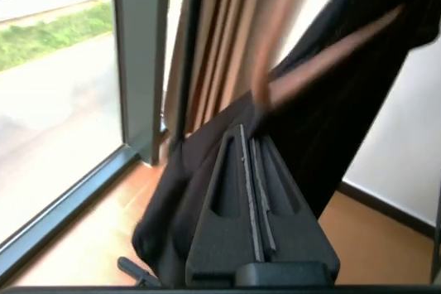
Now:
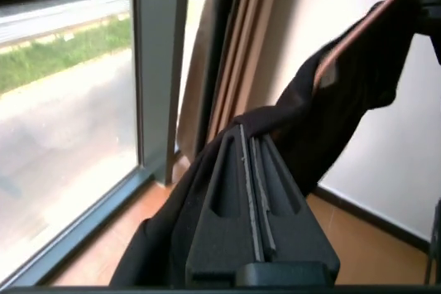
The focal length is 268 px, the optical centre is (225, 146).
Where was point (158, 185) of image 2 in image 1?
[144, 164]
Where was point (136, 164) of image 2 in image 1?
[121, 143]
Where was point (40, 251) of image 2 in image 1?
[16, 233]
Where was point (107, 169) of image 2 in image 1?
[89, 147]
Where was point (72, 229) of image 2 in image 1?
[51, 210]
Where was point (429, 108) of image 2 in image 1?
[425, 80]
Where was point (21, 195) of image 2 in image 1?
out of view
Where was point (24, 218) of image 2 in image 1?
out of view
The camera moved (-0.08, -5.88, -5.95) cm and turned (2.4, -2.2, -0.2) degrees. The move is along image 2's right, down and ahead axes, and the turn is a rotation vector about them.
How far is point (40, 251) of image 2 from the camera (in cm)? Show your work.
Match in image 1: (16, 233)
Lens distortion: small
Corrected for the turn = (16, 233) rotated by (-2.4, 2.2, 0.2) degrees = (29, 242)
Parallax in x = 29 − 40 = -11 px
Pixels from centre = 29 − 225 = -196 px
Depth = (focal length × move right − pixels from centre × move ahead) ÷ parallax = (268 × (-0.08) − (-196) × (-5.95)) ÷ (-11) = (-21.44 − 1166.2) ÷ (-11) = -1187.64 ÷ (-11) = 108.0 cm
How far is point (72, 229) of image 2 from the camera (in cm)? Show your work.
Match in image 1: (51, 210)
Lens distortion: small
Corrected for the turn = (51, 210) rotated by (-2.4, 2.2, 0.2) degrees = (63, 220)
Parallax in x = 63 − 72 = -9 px, too small to triangulate
Depth ≈ 115.9 cm
